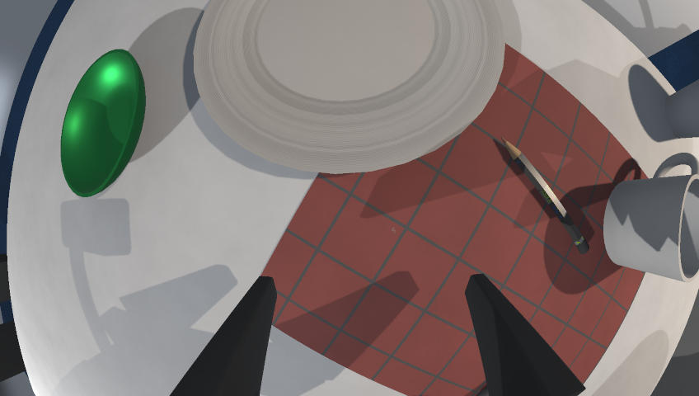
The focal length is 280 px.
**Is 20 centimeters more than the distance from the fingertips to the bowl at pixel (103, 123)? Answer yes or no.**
No

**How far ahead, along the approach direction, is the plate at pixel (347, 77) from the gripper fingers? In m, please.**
About 0.086 meters

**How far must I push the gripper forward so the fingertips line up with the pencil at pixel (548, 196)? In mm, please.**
About 38 millimeters

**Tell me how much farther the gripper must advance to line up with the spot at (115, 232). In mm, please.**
About 49 millimeters

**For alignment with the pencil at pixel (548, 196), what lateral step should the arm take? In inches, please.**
Right 4.7 inches

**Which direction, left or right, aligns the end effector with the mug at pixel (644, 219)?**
Right

